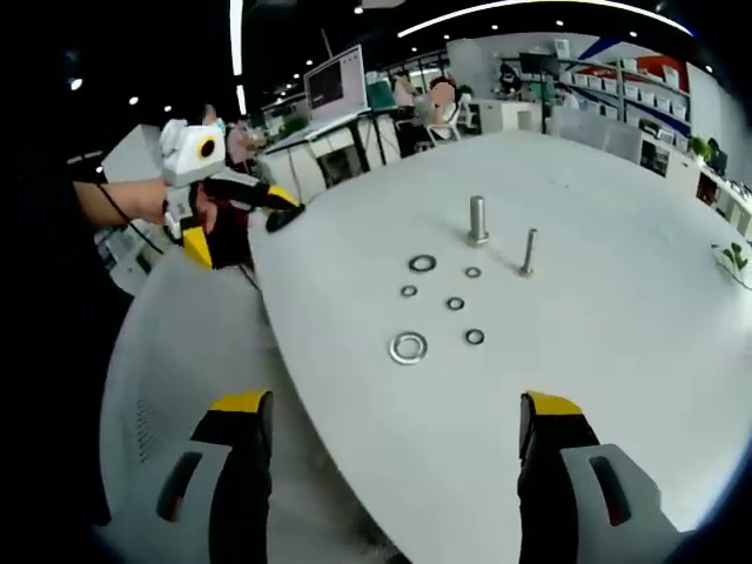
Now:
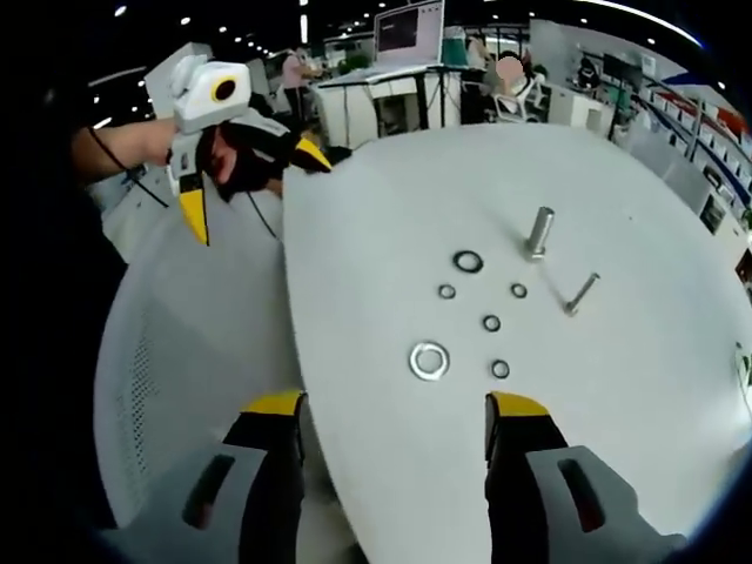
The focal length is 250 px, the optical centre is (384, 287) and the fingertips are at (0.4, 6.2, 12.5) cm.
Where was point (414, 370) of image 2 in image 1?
[396, 359]
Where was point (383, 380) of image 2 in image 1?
[370, 374]
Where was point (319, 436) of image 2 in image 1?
[322, 440]
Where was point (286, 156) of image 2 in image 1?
[260, 203]
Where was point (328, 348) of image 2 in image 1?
[315, 361]
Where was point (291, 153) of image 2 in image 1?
[265, 198]
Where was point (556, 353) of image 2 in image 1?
[522, 310]
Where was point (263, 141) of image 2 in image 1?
[240, 192]
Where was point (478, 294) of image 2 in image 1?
[438, 285]
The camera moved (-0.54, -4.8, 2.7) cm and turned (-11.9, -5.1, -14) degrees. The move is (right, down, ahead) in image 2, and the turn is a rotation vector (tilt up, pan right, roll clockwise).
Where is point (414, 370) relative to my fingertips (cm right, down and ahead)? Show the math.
In image 1: (396, 359)
Lens distortion: small
Without the rotation = (396, 359) rotated by (11.9, 5.1, 14) degrees = (406, 309)
Disparity in y = 309 − 370 = -61 px
Pixels from centre = 309 − 287 = 22 px
Depth = (focal length × move down − pixels from centre × move ahead) ÷ disparity = (250 × (-4.8) − 22 × 2.7) ÷ (-61) = (-1200 − 59.4) ÷ (-61) = -1259.4 ÷ (-61) = 20.6 cm
Right of the camera ≈ 2.6 cm
Down from the camera ≈ 7.2 cm
Offset = (right, down, depth) − fingertips = (2.6, 7.2, 20.6) − (0.4, 6.2, 12.5) = (2.2, 1.0, 8.1) cm
Between the fingers? no
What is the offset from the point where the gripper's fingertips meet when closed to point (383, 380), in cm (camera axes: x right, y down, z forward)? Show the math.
In image 1: (370, 374)
Lens distortion: small
Without the rotation = (370, 374) rotated by (11.9, 5.1, 14) degrees = (379, 316)
Disparity in y = 316 − 380 = -64 px
Pixels from centre = 316 − 287 = 29 px
Depth = (focal length × move down − pixels from centre × move ahead) ÷ disparity = (250 × (-4.8) − 29 × 2.7) ÷ (-64) = (-1200 − 78.3) ÷ (-64) = -1278.3 ÷ (-64) = 20.0 cm
Right of the camera ≈ -0.1 cm
Down from the camera ≈ 7.8 cm
Offset = (right, down, depth) − fingertips = (-0.1, 7.8, 20.0) − (0.4, 6.2, 12.5) = (-0.5, 1.6, 7.5) cm
Between the fingers? no
